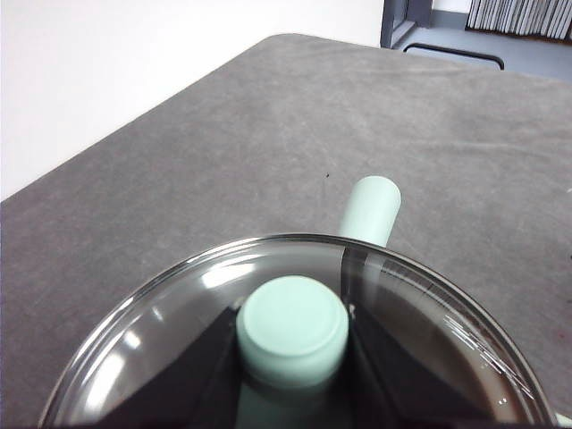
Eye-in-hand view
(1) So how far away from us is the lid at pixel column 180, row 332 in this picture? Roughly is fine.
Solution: 0.16 m
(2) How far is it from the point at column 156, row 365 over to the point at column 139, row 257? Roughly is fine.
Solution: 0.23 m
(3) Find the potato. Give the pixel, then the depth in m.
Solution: I don't see the potato anywhere in the frame.
